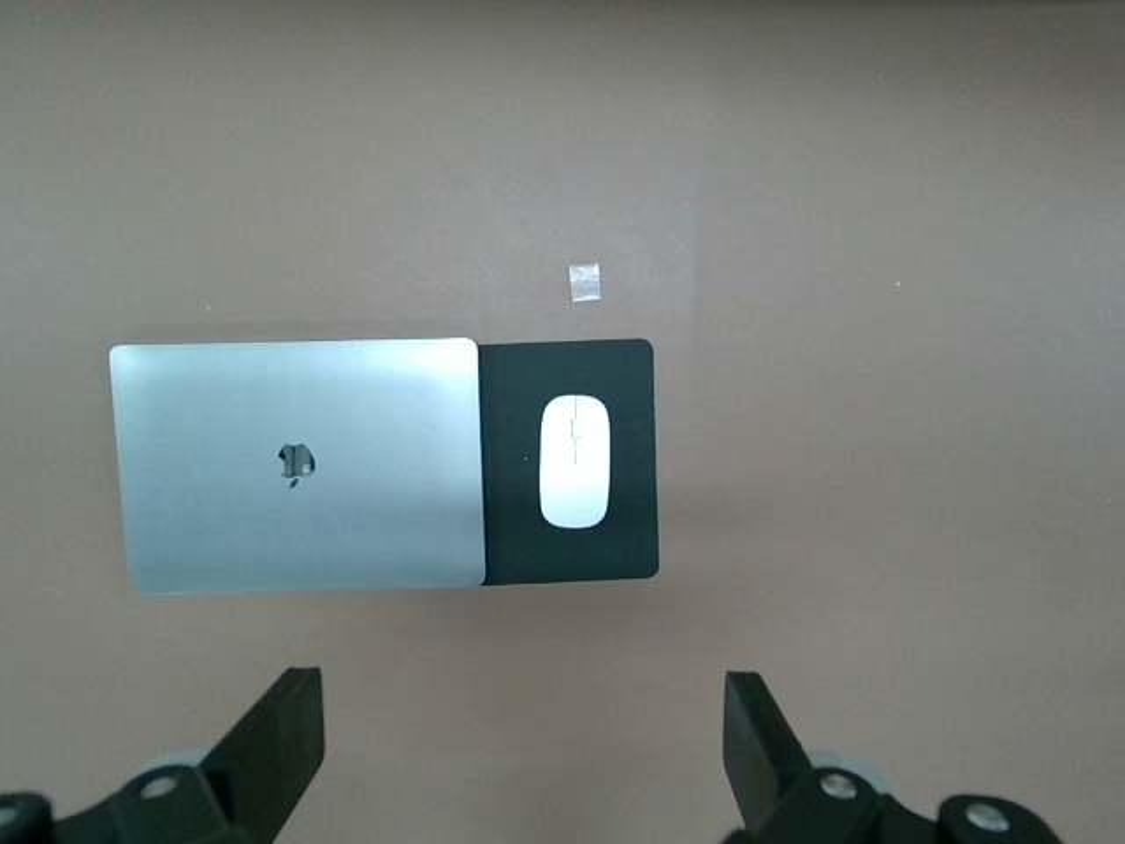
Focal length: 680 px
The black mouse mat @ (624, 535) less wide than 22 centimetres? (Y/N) Y
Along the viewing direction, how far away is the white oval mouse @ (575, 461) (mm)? 581 millimetres
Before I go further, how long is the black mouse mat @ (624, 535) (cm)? 20.7 centimetres
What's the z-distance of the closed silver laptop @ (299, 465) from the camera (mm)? 565 millimetres
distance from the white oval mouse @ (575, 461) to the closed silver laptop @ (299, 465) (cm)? 23.0 centimetres
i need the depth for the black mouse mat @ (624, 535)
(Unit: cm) 58.9 centimetres
